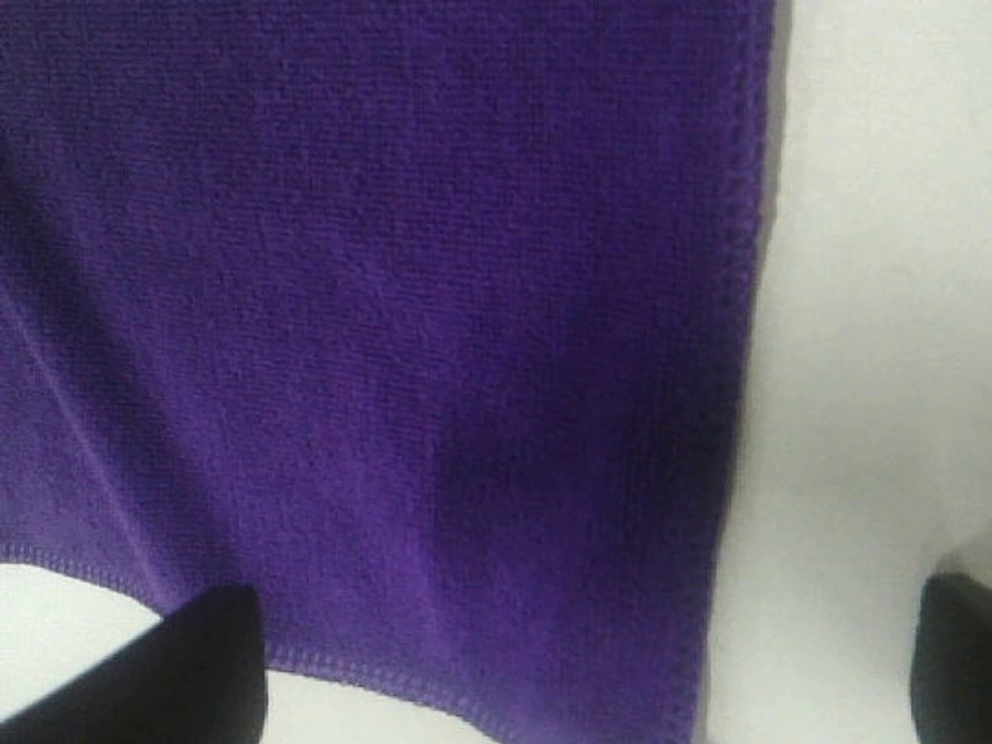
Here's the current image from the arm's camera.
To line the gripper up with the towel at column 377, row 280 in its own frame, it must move 39 millimeters up.
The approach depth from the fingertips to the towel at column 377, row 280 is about 42 millimeters.
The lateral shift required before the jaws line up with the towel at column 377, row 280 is 32 millimeters left.
